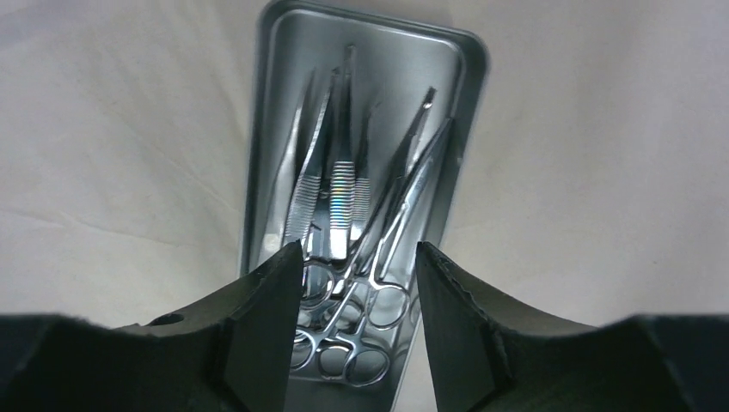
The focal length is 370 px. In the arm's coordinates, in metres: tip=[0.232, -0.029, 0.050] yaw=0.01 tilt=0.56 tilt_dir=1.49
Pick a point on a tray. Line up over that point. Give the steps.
Tray: at (416, 56)
Where the gripper would land: (355, 216)
Offset right in the picture: about 0.027 m
Offset up in the picture: about 0.074 m
Picture right, in the arm's axes = (cos(yaw), sin(yaw)) = (cos(0.01), sin(0.01)) = (1.000, 0.010)
Picture up, in the arm's axes = (-sin(yaw), cos(yaw)) = (-0.010, 1.000)
Move = offset right * picture right + offset up * picture up = 0.027 * (1.000, 0.010) + 0.074 * (-0.010, 1.000) = (0.026, 0.074) m
Goal = tip + move = (0.232, -0.029) + (0.026, 0.074) = (0.258, 0.045) m
Distance to move = sqrt(0.026^2 + 0.074^2) = 0.078 m
Lined up before the move (within 0.02 m)? 0.078 >= 0.02, so no
